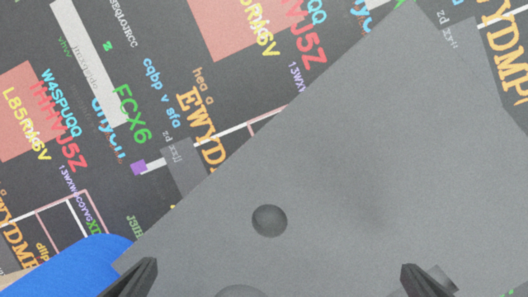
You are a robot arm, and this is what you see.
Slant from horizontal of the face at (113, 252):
87 deg
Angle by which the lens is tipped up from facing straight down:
15 deg
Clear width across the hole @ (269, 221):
17 mm
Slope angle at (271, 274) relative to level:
0 deg
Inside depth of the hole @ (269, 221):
8 mm
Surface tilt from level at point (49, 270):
88 deg
